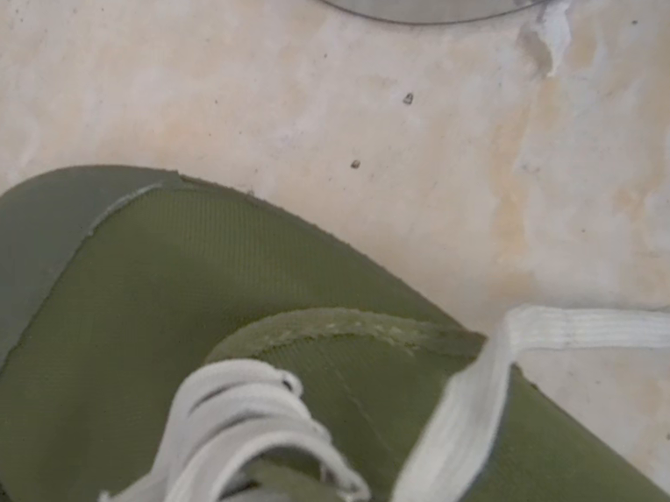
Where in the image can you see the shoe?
(159, 302)

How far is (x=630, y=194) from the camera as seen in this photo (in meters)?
0.168

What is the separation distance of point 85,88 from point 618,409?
0.577 ft

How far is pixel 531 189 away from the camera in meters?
0.170

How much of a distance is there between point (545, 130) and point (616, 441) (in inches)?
2.94

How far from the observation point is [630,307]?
0.532ft

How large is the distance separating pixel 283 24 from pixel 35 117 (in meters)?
0.088

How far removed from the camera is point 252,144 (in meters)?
0.180

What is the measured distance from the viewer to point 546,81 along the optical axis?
0.577 feet

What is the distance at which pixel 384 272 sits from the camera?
0.156 metres

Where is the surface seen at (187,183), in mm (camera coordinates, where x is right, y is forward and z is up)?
(-44, 170, 18)

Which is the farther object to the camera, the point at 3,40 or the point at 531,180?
the point at 3,40

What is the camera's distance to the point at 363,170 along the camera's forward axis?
0.175 metres

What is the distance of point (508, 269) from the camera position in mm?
166

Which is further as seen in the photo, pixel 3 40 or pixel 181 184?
pixel 3 40

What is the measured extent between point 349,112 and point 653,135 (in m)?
0.074

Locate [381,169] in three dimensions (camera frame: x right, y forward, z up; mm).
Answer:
(11, 175, 21)
